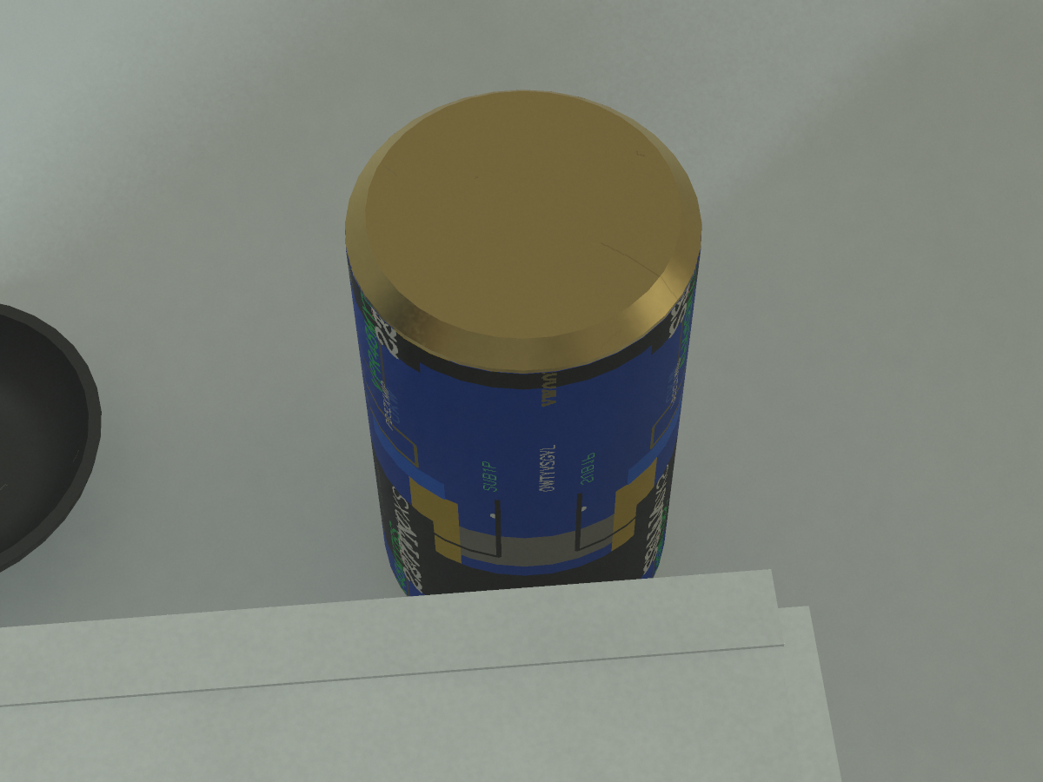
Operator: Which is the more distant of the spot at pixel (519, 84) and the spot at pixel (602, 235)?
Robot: The spot at pixel (519, 84).
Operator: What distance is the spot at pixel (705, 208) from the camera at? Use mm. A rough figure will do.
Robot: 501 millimetres.
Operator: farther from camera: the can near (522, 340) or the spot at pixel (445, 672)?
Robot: The can near (522, 340).
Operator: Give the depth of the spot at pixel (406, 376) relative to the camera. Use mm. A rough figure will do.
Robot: 346 millimetres.
